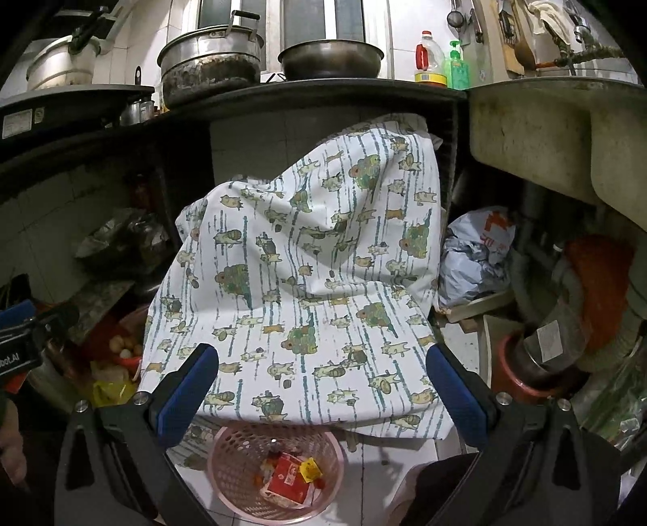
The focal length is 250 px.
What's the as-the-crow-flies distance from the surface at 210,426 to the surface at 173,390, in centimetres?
48.3 cm or so.
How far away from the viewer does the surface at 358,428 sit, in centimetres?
I'd say 34.2 cm.
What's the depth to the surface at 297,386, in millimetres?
354 mm or so.
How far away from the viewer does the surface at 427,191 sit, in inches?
Roughly 18.9 in.
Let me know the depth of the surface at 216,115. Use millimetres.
I'd estimate 591 mm.
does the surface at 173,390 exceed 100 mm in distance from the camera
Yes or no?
No.
